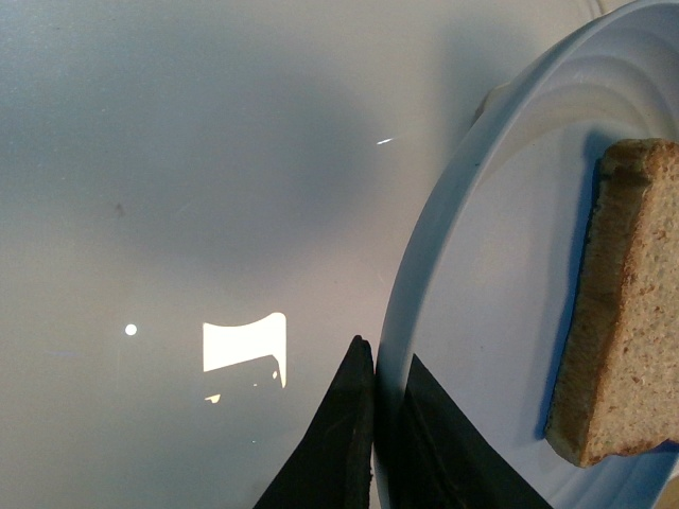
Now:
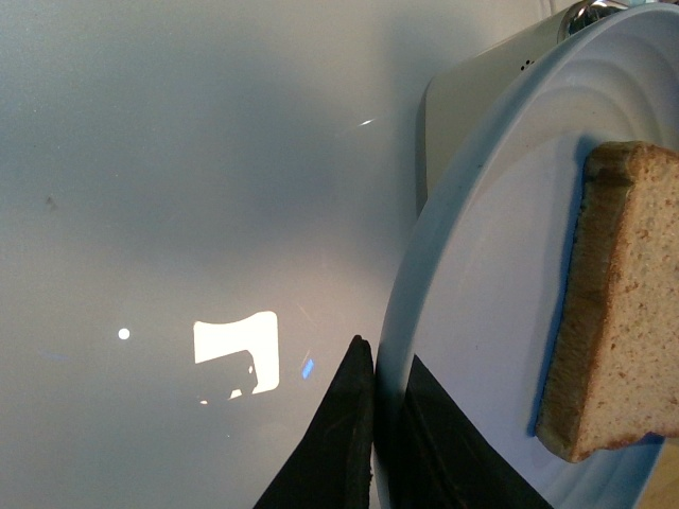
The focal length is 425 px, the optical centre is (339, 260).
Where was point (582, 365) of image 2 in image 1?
moved
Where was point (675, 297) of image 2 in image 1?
out of view
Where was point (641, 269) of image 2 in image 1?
moved
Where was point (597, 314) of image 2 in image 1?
moved
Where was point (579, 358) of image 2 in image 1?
moved
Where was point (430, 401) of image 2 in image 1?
on the gripper
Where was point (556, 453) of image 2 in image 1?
moved
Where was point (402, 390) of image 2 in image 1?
on the gripper
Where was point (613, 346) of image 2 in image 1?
moved
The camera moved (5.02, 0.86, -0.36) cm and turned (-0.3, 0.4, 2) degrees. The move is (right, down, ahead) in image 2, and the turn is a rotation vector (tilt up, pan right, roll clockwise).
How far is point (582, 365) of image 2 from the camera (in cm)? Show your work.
Match in image 1: it moved, so can't triangulate
Depth ≈ 14.8 cm
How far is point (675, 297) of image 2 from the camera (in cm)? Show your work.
Match in image 1: out of view, so can't triangulate
Depth ≈ 15.6 cm
